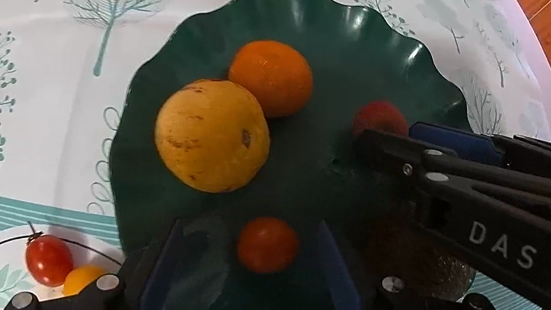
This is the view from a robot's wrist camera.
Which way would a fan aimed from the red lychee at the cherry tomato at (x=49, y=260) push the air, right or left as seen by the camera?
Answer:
Left
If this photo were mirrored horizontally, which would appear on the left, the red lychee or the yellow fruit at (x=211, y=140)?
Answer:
The red lychee
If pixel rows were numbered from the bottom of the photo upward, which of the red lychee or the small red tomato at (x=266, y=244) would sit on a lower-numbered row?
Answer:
The small red tomato
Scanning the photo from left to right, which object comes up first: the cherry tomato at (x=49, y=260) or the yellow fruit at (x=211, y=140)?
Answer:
The cherry tomato
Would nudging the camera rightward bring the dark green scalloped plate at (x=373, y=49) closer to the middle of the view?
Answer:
Yes
